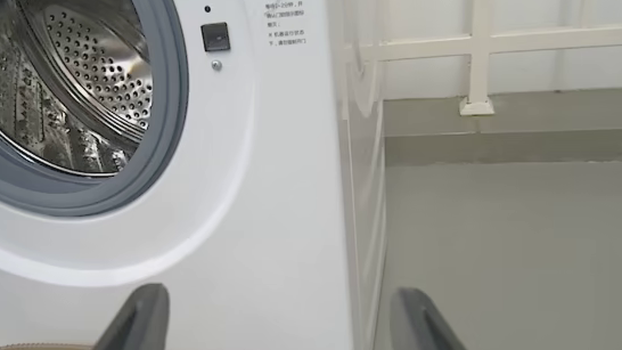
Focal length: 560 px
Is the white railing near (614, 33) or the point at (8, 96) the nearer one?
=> The point at (8, 96).
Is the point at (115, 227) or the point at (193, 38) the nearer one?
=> The point at (193, 38).
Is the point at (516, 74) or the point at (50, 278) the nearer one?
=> The point at (50, 278).
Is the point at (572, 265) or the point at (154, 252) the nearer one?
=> The point at (154, 252).
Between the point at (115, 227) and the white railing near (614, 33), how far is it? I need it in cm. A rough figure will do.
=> 109 centimeters.
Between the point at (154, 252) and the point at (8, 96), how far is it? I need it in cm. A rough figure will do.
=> 27 centimeters.
